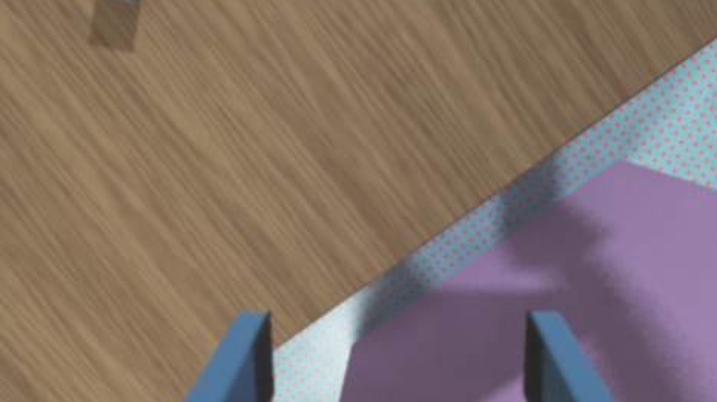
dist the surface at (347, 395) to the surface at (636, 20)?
85.0 centimetres

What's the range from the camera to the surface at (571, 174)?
115.4 centimetres

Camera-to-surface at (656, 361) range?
56.6 centimetres

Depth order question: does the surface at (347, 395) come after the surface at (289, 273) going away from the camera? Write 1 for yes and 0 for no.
1

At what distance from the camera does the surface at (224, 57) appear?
34.9 centimetres

